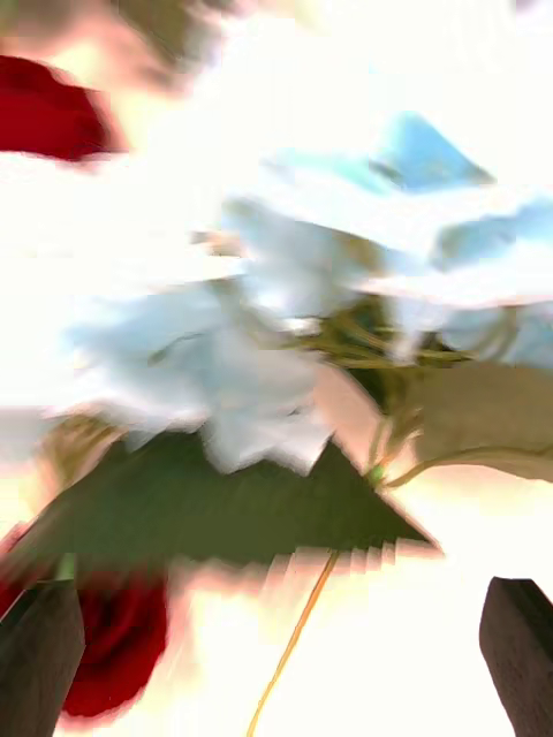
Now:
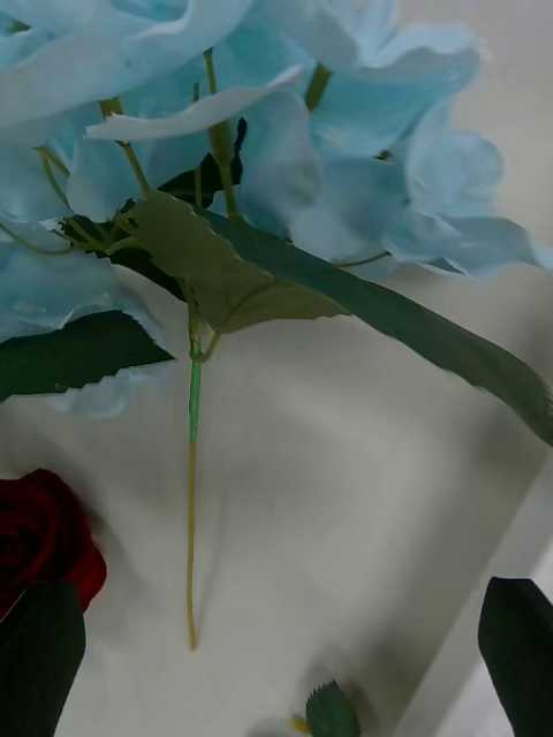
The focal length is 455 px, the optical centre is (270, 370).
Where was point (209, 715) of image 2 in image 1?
out of view
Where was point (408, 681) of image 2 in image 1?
out of view
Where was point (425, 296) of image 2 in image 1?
out of view
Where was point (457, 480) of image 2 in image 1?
out of view
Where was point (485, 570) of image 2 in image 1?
out of view
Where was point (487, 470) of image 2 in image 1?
out of view
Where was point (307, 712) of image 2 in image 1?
out of view
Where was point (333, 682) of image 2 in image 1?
out of view
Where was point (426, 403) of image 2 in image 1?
out of view
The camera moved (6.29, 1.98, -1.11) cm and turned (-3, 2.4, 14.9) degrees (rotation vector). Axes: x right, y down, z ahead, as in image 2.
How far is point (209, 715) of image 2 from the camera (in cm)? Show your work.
Same point in image 1: out of view, so can't triangulate
Depth by eye ≈ 23.8 cm
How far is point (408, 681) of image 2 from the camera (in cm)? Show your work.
Same point in image 1: out of view, so can't triangulate
Depth by eye ≈ 19.5 cm
